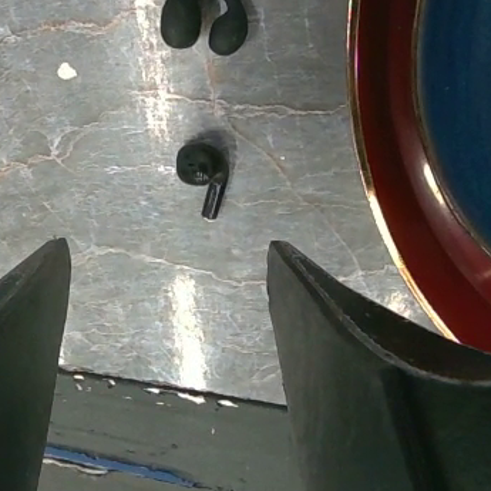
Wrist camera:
With pixel columns counted from the left edge, is the red plate located at [480, 308]'s column minus the centre column negative or positive?
Answer: positive
Suppose the image is cut down the middle and the two halves trade places. Would the part of the red plate located at [480, 308] then sit in the left-hand half?
Answer: yes
